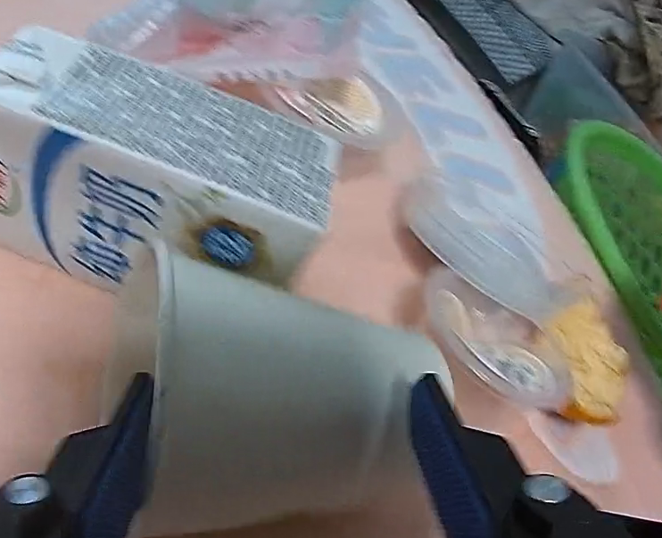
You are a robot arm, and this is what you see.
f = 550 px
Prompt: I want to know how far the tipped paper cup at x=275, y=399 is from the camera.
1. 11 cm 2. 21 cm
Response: 1. 11 cm

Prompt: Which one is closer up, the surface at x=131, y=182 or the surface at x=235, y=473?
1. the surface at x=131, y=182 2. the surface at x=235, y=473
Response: 2. the surface at x=235, y=473

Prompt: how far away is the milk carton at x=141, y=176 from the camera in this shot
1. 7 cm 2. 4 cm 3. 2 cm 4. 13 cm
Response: 4. 13 cm

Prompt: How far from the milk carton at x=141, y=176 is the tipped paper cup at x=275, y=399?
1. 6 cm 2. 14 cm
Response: 1. 6 cm

